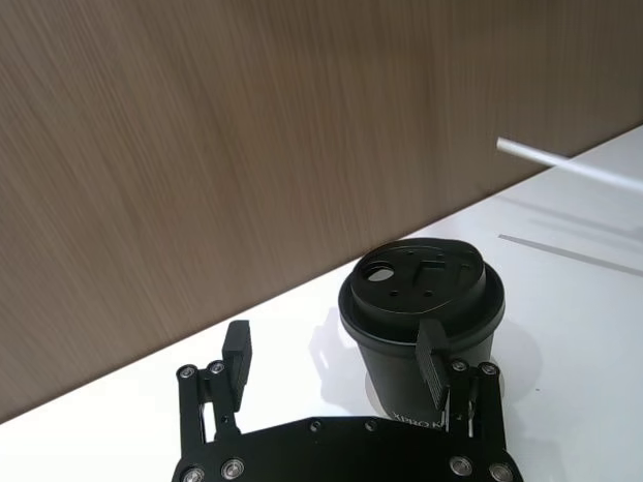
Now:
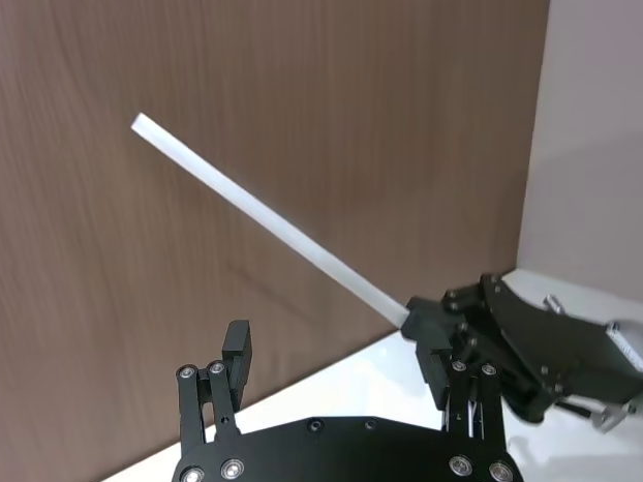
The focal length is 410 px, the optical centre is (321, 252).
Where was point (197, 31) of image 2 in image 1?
out of view
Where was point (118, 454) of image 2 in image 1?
[249, 291]
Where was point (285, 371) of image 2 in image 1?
[397, 222]
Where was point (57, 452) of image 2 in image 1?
[200, 284]
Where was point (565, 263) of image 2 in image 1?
out of view
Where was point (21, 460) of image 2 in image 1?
[174, 287]
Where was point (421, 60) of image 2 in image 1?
out of view
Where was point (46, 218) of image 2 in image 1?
[155, 58]
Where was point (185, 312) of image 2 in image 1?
[293, 155]
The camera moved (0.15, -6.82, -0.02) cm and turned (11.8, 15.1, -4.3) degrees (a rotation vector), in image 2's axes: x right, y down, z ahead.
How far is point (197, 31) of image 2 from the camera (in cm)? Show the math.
Match in image 1: out of view, so can't triangulate
Depth by eye ≈ 30.2 cm
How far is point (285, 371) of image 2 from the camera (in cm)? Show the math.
Match in image 1: (397, 222)
Lens distortion: small
With the camera's turn undone = (397, 222) rotated by (-11.8, -15.1, 4.3) degrees = (287, 309)
Parallax in y = 309 − 371 = -62 px
Pixels from centre = 309 − 252 = 57 px
Depth = (focal length × move down − pixels from centre × move ahead) / parallax = (410 × (-6.82) − 57 × (-0.02)) / (-62) = (-2796.2 − (-1.14)) / (-62) = -2795.06 / (-62) = 45.1 cm
